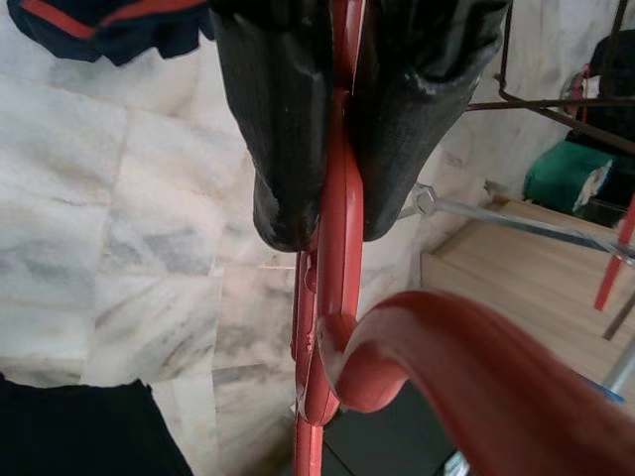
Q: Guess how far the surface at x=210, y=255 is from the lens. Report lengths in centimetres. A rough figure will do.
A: Approximately 99 centimetres.
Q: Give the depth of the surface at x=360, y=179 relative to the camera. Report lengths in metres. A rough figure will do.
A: Approximately 0.07 metres.
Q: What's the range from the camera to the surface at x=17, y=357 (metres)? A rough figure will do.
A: Approximately 0.80 metres.
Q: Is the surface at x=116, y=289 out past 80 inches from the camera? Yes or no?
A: No.
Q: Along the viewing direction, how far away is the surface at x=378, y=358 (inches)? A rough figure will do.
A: Approximately 3 inches.
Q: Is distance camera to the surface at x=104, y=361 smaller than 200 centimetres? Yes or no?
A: Yes.
